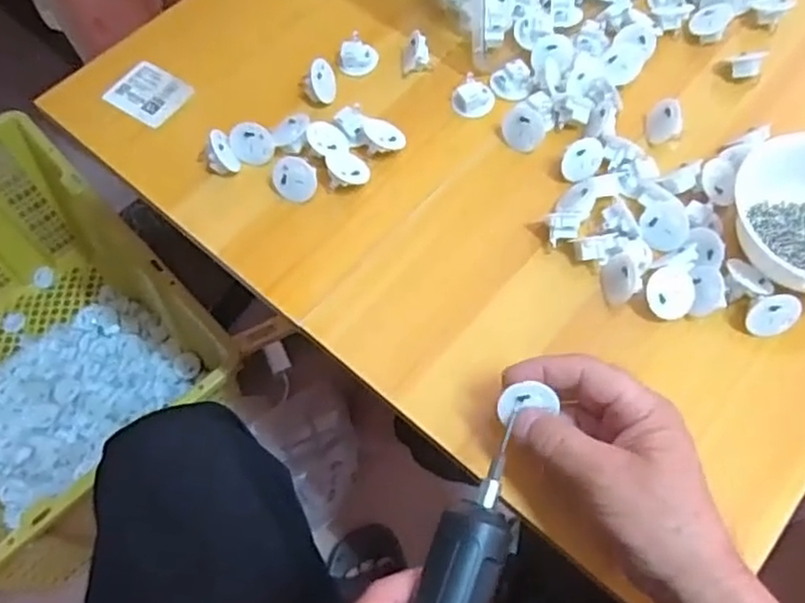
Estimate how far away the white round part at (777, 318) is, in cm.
43.5
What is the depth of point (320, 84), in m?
0.521
